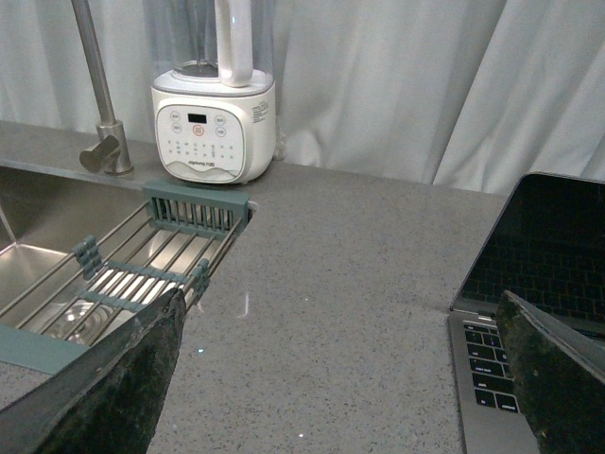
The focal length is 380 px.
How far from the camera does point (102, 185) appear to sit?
70.6 centimetres

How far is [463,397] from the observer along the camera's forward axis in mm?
353

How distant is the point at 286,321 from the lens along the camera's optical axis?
42.7 centimetres

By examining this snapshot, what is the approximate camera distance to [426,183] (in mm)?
755

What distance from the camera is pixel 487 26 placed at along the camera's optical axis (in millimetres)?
590

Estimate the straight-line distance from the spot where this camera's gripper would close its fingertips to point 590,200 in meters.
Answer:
0.289

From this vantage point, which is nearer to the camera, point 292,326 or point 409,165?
point 292,326

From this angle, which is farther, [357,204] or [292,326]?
[357,204]

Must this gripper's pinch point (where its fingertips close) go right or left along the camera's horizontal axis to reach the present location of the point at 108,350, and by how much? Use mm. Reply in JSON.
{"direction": "left", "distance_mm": 48}

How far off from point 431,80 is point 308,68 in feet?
0.729

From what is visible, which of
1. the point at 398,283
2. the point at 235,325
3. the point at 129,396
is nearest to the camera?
the point at 129,396

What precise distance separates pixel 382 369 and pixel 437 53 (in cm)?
51.1

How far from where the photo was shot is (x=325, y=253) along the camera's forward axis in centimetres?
53.7

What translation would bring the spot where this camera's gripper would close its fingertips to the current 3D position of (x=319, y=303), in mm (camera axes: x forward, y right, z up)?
(351, 10, -66)

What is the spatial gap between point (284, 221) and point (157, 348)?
0.522m

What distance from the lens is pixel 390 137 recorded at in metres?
0.710

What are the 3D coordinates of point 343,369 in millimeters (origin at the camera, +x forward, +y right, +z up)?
(376, 41, -136)

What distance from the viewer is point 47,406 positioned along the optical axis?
60 mm

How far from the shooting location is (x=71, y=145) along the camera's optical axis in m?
0.801

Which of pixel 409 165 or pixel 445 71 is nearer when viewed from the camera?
pixel 445 71

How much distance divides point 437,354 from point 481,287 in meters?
0.086

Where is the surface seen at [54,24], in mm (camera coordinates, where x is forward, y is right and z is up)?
(733, -486, 409)

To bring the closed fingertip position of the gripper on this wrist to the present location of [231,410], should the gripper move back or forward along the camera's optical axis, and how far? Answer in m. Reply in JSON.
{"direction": "forward", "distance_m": 0.231}

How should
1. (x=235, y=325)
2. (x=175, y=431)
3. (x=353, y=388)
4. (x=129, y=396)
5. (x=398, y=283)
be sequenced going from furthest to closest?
(x=398, y=283) → (x=235, y=325) → (x=353, y=388) → (x=175, y=431) → (x=129, y=396)

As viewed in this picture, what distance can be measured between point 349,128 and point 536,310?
2.217 ft

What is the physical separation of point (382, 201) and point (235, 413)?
457mm

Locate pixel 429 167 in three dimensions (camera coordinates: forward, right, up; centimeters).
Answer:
(73.7, 24.9, 12.7)
